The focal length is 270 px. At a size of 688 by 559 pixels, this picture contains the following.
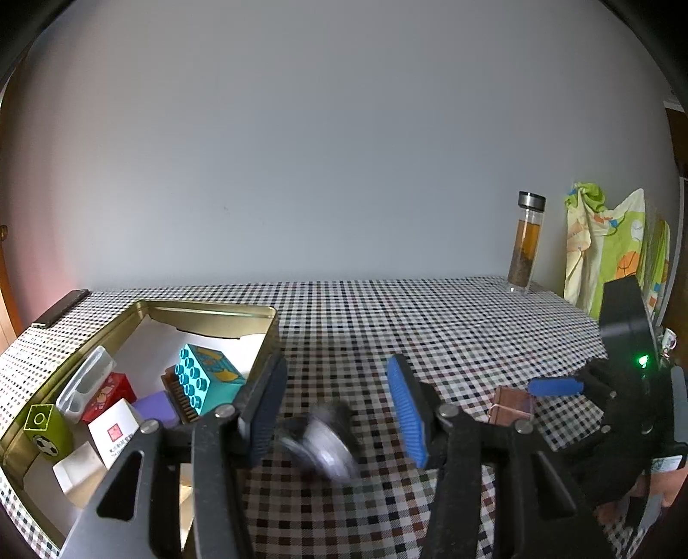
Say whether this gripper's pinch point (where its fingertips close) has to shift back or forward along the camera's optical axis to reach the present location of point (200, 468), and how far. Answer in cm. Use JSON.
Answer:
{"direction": "back", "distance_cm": 8.4}

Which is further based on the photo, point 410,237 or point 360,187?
point 410,237

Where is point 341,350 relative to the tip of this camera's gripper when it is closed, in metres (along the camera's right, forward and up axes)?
(0.006, 0.154, -0.029)

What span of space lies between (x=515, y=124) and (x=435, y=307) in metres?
0.473

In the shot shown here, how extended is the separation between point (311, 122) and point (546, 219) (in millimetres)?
606

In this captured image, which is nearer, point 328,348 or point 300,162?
point 328,348

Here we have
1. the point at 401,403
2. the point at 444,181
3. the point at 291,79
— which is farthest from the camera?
the point at 444,181

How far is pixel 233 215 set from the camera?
41.6cm

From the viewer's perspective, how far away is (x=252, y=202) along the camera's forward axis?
41.2 centimetres

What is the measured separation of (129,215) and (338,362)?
47.3 cm

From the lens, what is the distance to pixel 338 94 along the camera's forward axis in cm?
35.3

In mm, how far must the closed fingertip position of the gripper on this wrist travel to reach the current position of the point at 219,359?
120

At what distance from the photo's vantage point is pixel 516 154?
42.7 centimetres

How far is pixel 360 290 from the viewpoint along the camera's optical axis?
0.438 metres

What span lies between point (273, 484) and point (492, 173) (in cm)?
61.0

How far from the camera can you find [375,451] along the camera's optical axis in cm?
16.6

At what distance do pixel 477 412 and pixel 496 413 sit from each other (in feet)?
0.080

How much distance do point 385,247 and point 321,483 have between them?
0.409m

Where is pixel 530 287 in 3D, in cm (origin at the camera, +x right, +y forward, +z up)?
(45.4, 49.4, 1.2)

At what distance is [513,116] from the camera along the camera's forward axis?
38.7 centimetres

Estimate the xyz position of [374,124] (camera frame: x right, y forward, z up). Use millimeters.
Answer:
(65, 383, 289)

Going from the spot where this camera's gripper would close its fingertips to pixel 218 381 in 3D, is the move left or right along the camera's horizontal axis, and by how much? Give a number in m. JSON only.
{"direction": "left", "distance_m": 0.081}

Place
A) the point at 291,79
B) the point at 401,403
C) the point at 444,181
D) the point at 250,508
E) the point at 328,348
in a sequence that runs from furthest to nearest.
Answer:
the point at 444,181, the point at 291,79, the point at 328,348, the point at 250,508, the point at 401,403

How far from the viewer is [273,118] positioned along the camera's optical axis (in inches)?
14.08

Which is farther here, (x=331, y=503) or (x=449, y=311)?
(x=449, y=311)

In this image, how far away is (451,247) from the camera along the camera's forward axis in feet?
1.624

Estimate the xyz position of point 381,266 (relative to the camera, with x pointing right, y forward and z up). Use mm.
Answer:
(85, 491, 49)
